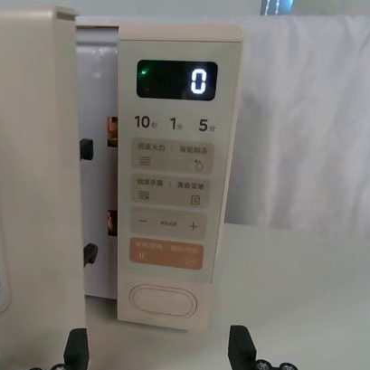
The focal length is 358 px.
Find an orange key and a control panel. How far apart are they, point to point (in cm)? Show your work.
Orange key: at (165, 253), depth: about 28.5 cm
Control panel: at (174, 181), depth: about 26.1 cm
Gap across the image: about 5.5 cm
Depth gap = 28.5 - 26.1 = 2.4 cm
Distance = sqrt(gap across the image^2 + depth gap^2) = sqrt(5.5^2 + 2.4^2) = 6.0 cm
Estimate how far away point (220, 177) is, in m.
0.254
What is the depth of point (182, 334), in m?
0.328
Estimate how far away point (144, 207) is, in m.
0.273
